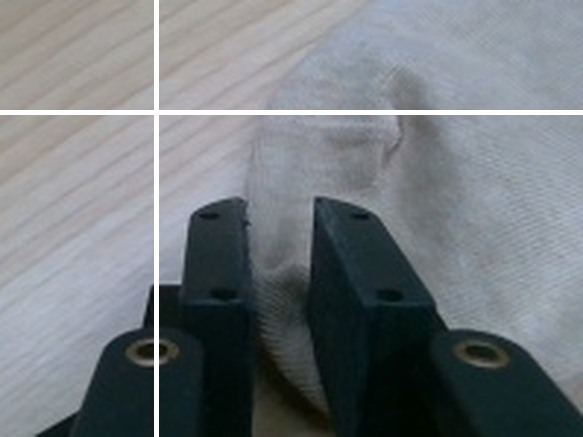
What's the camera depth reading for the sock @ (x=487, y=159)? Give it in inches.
4.2 inches
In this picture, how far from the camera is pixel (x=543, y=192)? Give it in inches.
4.1 inches
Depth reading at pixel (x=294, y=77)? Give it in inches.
4.8 inches
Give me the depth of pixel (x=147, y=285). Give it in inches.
4.6 inches
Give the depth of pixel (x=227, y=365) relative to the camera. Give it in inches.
2.9 inches
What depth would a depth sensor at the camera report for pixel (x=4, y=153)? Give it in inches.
5.1 inches
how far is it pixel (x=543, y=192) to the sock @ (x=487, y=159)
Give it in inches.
0.4 inches
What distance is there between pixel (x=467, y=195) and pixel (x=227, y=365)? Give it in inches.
2.0 inches
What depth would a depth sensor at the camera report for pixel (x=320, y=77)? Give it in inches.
4.8 inches
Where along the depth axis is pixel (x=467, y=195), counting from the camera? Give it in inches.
4.1 inches
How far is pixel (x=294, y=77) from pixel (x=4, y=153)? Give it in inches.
2.5 inches
